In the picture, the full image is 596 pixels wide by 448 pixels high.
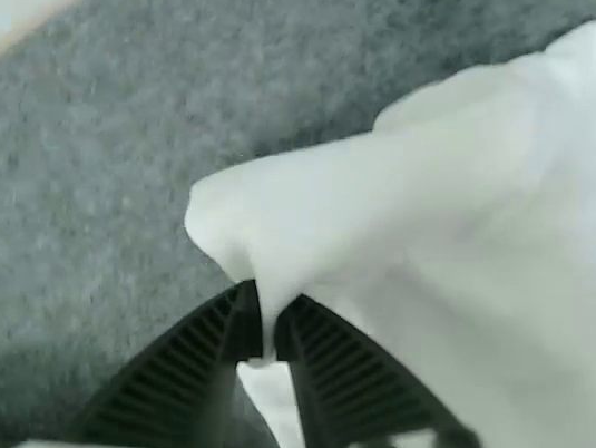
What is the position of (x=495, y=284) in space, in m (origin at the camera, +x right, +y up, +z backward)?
(0.057, -0.018, -0.147)

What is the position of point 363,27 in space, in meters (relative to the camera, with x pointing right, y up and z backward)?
(0.024, 0.070, -0.179)

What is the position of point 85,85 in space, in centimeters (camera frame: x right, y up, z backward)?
(-8.7, 5.7, -20.5)

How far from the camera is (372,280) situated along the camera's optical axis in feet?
0.498

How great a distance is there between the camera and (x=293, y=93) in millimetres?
182

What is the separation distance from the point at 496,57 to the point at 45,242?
7.08 inches

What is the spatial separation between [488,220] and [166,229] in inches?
4.40

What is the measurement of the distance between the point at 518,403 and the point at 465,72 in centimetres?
9.6

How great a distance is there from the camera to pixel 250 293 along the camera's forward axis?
0.418ft

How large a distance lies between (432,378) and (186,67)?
14.2 cm

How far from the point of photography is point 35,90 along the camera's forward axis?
211mm

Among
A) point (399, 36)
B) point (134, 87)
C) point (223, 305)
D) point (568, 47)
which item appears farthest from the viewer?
point (134, 87)

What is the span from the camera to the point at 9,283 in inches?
7.89

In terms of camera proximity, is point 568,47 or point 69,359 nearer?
point 568,47

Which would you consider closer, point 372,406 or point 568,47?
point 372,406

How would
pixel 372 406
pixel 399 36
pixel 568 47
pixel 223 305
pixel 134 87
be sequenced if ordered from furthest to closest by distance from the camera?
pixel 134 87, pixel 399 36, pixel 568 47, pixel 223 305, pixel 372 406

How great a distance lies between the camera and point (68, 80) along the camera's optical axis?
20.8cm

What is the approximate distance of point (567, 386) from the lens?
0.463 feet

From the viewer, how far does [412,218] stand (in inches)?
5.70

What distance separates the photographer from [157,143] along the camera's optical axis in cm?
19.3

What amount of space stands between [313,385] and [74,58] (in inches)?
7.01

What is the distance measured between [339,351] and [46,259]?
143mm

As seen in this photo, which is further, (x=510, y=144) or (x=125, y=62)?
(x=125, y=62)
